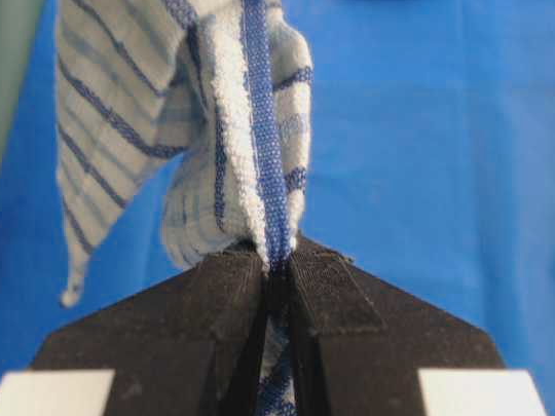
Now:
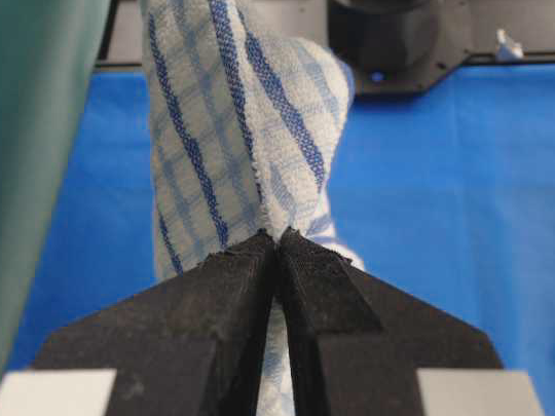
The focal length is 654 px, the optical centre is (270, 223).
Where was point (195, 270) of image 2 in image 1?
on the gripper
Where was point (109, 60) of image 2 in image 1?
out of view
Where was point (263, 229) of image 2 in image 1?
moved
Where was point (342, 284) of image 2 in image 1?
on the gripper
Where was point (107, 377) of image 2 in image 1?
on the gripper
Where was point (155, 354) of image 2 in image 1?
on the gripper
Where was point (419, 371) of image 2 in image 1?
on the gripper
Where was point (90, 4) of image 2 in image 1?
out of view
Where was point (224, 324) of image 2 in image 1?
on the gripper
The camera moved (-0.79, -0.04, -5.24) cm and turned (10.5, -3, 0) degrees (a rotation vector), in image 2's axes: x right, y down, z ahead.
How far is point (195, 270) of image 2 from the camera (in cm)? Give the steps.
Same point in image 1: it moves with the camera, so can't triangulate
Estimated depth ≈ 12.9 cm
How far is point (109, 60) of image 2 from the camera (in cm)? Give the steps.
Same point in image 1: out of view, so can't triangulate
Estimated depth ≈ 80.3 cm
